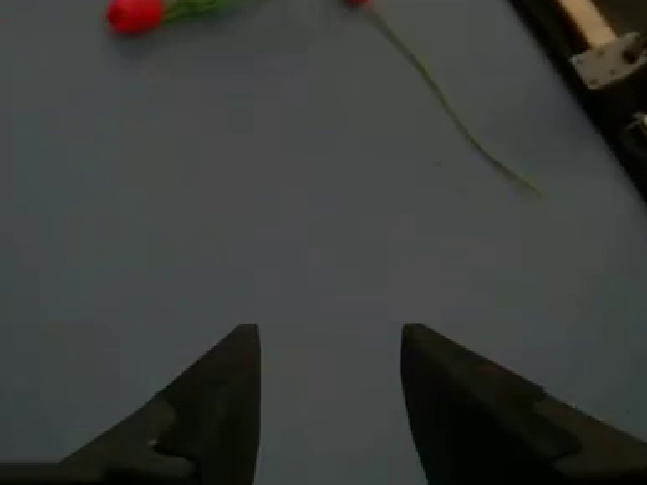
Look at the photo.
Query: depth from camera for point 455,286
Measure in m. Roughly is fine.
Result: roughly 0.52 metres
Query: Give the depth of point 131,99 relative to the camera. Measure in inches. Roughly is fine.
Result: roughly 17 inches
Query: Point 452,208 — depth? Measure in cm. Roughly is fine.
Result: roughly 55 centimetres
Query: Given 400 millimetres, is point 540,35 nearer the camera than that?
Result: no
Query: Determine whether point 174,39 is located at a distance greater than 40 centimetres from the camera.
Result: yes
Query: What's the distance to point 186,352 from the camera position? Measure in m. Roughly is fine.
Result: roughly 0.38 metres
